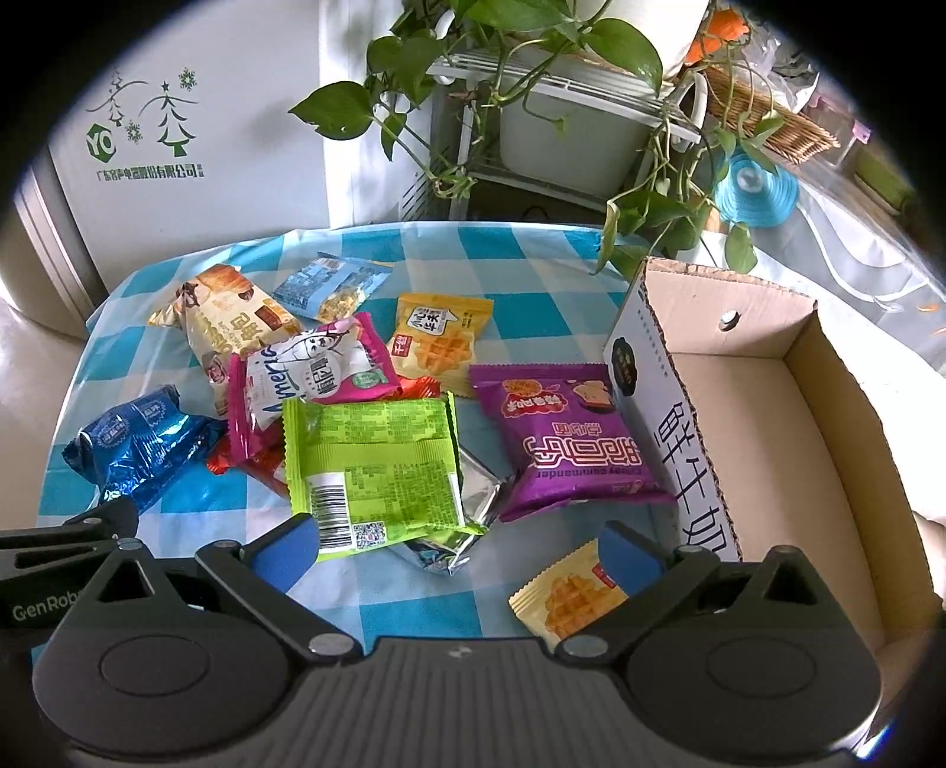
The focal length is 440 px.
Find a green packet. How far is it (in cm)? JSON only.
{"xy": [372, 466], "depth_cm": 17.6}
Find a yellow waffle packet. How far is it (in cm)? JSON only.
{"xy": [440, 339], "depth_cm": 27.7}
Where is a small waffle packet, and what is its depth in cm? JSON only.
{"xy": [567, 591], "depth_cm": 19.0}
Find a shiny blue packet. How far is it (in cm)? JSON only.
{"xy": [138, 441], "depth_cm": 16.9}
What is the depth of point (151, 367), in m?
0.260
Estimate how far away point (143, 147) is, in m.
0.327
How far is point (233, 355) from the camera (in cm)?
22.1
